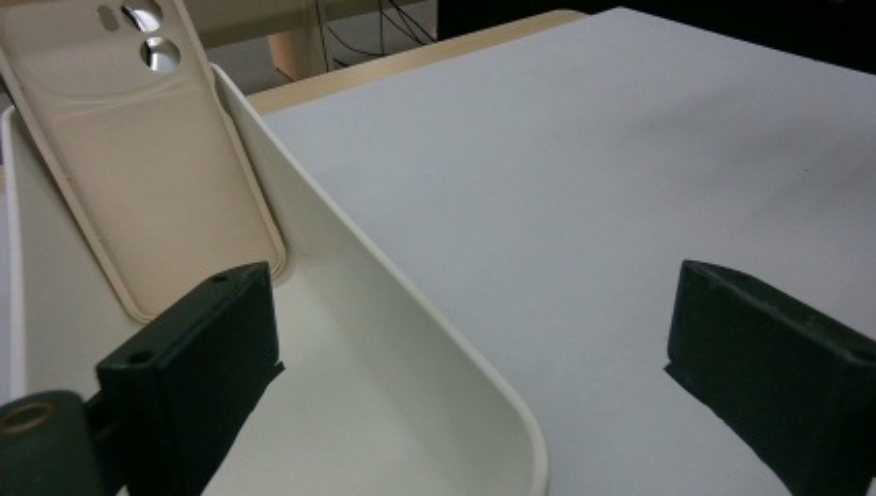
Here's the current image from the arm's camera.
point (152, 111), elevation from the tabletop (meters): 0.081
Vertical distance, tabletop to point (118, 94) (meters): 0.091
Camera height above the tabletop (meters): 0.191
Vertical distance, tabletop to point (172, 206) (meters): 0.040
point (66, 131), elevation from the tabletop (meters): 0.083
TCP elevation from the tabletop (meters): 0.108
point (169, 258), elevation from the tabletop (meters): 0.019
